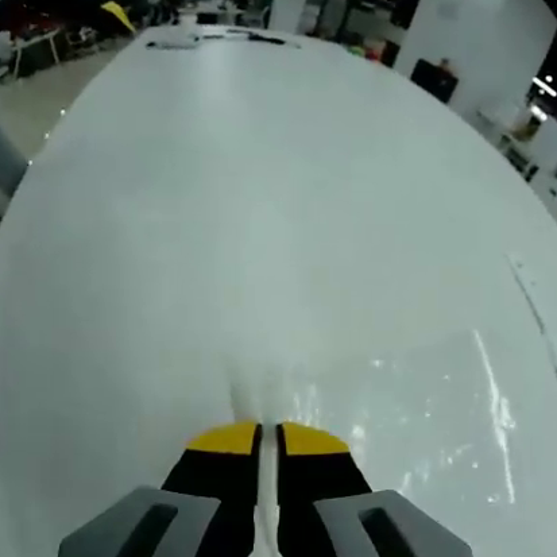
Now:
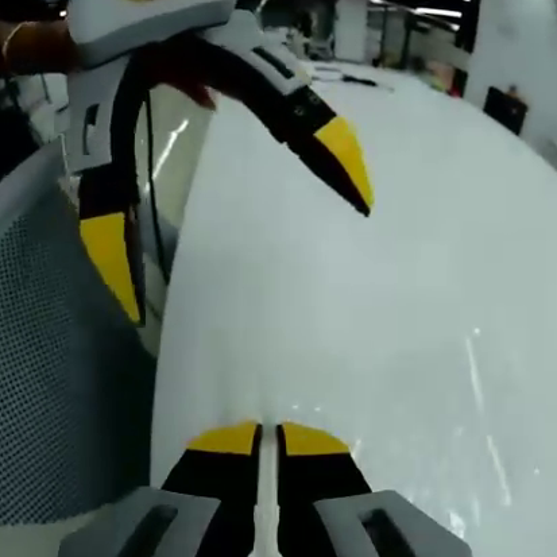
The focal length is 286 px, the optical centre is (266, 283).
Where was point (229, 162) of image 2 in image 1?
[111, 114]
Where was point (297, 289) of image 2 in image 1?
[136, 212]
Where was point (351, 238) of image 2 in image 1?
[210, 164]
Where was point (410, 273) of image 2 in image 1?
[276, 193]
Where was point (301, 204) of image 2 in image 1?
[166, 140]
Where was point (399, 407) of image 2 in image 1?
[242, 334]
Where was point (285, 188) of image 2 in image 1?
[155, 128]
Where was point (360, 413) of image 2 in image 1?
[187, 338]
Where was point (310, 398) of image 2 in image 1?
[128, 319]
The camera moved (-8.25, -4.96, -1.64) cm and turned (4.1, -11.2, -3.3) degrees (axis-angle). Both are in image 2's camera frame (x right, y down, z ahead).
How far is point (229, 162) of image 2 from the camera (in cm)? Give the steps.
Match in image 1: (111, 114)
Lens distortion: too large to triangulate
Depth ≈ 35.0 cm
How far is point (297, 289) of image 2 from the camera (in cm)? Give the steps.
Match in image 1: (136, 212)
Lens distortion: too large to triangulate
Depth ≈ 23.7 cm
